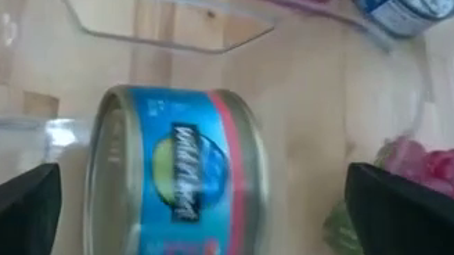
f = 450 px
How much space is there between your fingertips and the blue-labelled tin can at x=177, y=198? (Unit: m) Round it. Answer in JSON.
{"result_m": 0.02}
